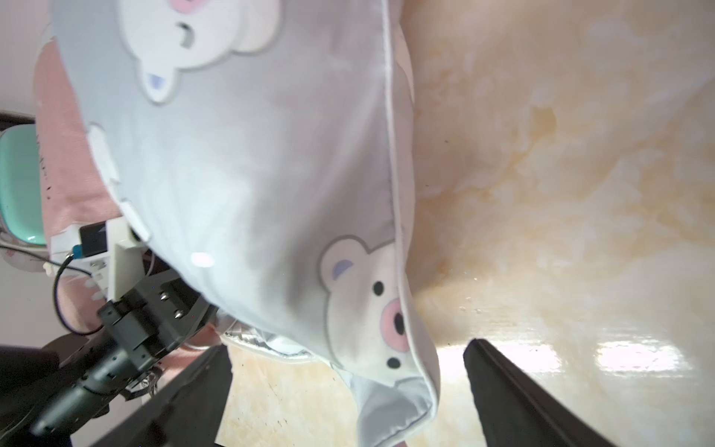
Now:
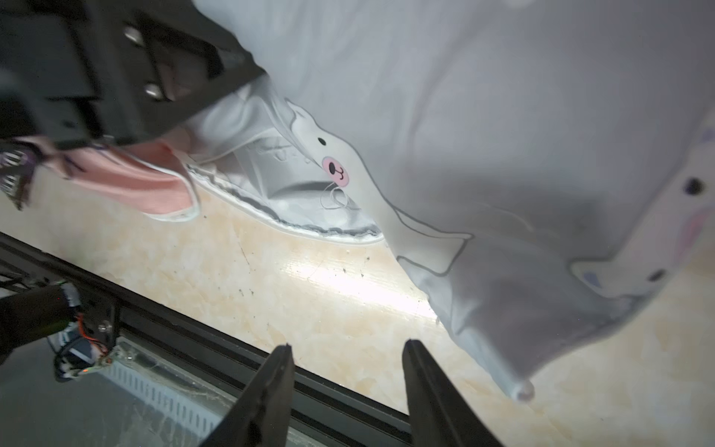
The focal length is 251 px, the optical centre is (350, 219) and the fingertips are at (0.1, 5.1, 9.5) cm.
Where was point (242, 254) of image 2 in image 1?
[271, 388]
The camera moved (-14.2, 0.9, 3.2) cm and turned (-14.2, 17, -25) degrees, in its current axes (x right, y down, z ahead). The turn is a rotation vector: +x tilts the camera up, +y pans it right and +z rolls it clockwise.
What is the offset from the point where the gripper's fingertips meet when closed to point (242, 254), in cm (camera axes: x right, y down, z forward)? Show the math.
In image 1: (271, 388)
Lens distortion: small
Corrected for the turn = (271, 388) rotated by (14.2, -17, 25) degrees = (136, 266)
Shift in x = 136 - 242 = -106 px
Pixels from centre = 136 - 350 = -214 px
Depth = (focal length * move right - pixels from centre * move ahead) / shift = (251 * (-14.2) - (-214) * 3.2) / (-106) = (-3564.2 - (-684.8)) / (-106) = -2879.4 / (-106) = 27.2 cm
Right of the camera ≈ -11.7 cm
Down from the camera ≈ 3.6 cm
From the fingertips = (right, down, depth) - fingertips = (-11.7, 3.6, 27.2) - (0.1, 5.1, 9.5) = (-11.8, -1.5, 17.7) cm
Between the fingers? no
